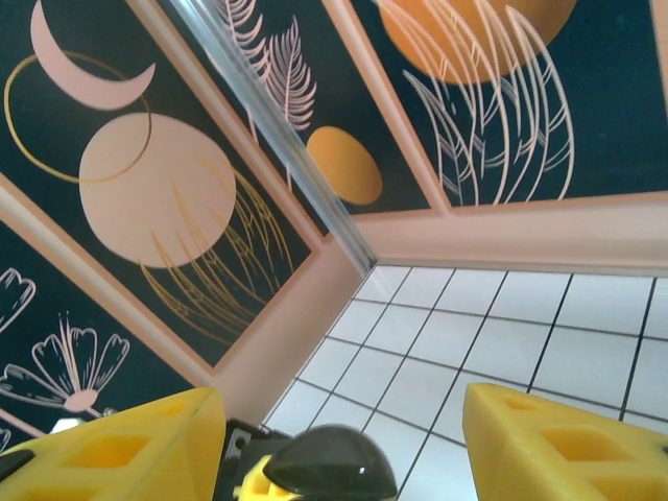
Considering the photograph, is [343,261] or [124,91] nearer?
[124,91]

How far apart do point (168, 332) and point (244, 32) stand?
1.715ft

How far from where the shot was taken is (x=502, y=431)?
0.072 metres

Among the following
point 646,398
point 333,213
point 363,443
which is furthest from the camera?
point 333,213

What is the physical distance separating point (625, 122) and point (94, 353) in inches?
30.22

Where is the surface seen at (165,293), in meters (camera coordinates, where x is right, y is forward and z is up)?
(-0.281, 0.686, -0.065)

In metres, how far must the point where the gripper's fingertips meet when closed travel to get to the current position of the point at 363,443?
0.042

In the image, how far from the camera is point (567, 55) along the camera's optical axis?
44.6cm

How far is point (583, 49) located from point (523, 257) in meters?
0.337

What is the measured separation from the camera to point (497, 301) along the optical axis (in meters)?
0.650

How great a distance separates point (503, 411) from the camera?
7.5 centimetres

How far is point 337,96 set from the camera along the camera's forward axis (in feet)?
2.226

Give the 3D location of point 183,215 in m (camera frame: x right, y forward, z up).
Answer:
(-0.258, 0.704, 0.067)

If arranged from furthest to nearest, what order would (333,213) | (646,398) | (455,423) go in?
(333,213) > (455,423) > (646,398)

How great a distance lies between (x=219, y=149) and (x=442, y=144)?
390 mm

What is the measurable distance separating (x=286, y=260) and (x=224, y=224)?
5.91 inches

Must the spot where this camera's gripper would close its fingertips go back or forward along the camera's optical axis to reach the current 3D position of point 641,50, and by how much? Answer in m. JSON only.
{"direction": "forward", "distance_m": 0.313}

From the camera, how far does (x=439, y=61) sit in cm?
53.4

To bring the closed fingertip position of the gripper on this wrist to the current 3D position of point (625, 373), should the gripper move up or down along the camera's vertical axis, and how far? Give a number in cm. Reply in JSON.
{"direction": "down", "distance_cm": 10.1}

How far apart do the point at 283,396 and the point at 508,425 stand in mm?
732

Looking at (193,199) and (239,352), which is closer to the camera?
(193,199)

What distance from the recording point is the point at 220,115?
742 millimetres

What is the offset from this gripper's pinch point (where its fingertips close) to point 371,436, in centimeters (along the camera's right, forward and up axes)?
(5.2, 49.6, -22.7)

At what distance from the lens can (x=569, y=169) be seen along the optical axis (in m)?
0.536

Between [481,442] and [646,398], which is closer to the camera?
[481,442]

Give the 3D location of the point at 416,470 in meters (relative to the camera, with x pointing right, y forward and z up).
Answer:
(0.105, 0.516, -0.271)

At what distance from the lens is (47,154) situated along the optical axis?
0.574m
